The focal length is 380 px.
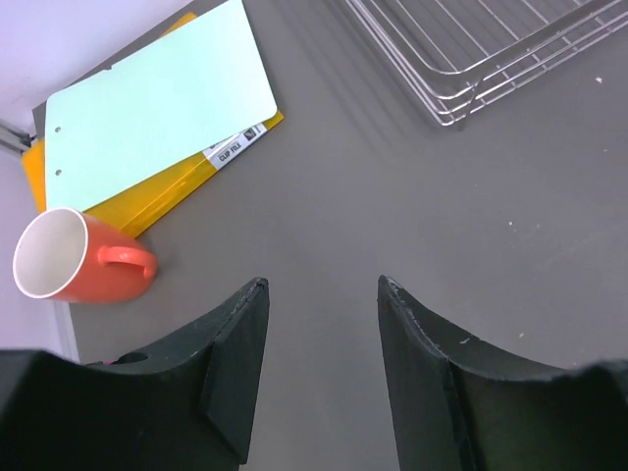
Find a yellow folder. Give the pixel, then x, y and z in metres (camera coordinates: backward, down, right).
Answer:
[167, 186], at (-0.415, -0.054, -0.165)

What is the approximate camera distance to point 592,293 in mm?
295

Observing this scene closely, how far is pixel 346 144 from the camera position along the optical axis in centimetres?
38.9

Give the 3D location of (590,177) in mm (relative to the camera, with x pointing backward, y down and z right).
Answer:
(-318, -50, 228)

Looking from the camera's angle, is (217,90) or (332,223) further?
(217,90)

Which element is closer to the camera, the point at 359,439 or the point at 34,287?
the point at 359,439

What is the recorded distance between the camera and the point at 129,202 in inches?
16.87

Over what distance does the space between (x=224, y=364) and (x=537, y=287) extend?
0.296 metres

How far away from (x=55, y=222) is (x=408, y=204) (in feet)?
1.081

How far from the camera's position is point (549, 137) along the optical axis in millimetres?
336

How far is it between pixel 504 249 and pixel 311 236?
0.172 meters

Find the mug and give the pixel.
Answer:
(74, 260)

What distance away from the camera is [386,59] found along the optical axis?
404mm

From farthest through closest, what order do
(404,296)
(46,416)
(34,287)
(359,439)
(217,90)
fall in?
1. (217,90)
2. (34,287)
3. (359,439)
4. (404,296)
5. (46,416)

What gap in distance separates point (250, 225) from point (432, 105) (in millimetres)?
216

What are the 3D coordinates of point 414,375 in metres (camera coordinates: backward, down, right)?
(-0.088, 0.032, 0.022)

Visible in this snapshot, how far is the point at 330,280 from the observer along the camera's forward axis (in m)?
0.356

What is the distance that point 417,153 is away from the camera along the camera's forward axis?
36.6 cm

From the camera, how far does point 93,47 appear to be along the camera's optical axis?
1.743 feet
